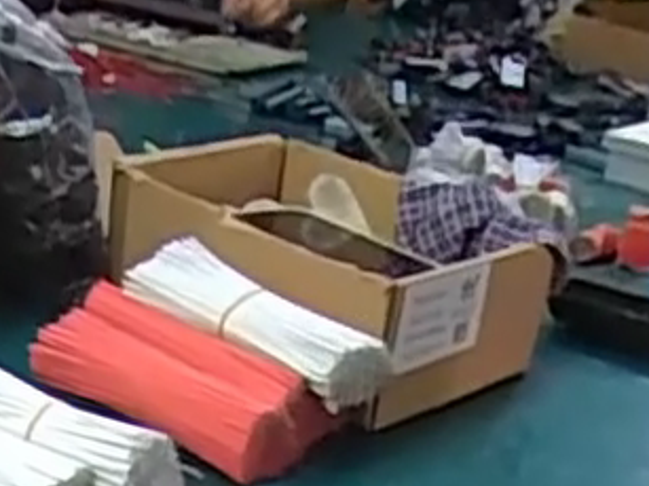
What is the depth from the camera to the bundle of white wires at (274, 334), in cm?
71.5
